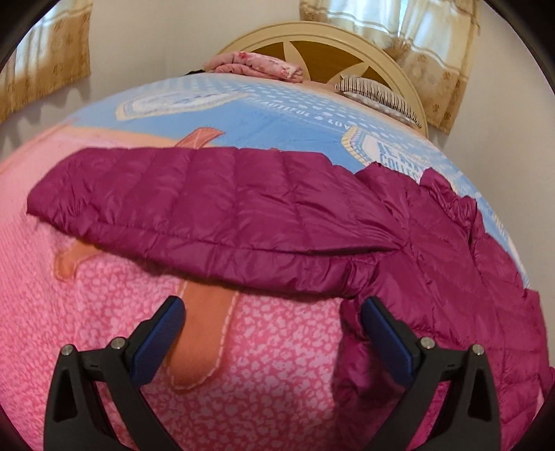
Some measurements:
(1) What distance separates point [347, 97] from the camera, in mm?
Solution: Approx. 1016 mm.
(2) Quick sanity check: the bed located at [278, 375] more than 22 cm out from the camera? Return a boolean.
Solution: False
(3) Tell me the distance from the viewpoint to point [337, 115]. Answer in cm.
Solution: Approx. 52.4 cm.
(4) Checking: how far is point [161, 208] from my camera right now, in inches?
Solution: Approx. 5.3 in.
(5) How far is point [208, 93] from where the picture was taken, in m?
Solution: Approx. 0.470 m.
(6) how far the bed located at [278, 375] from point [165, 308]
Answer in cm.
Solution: Approx. 6.5 cm.
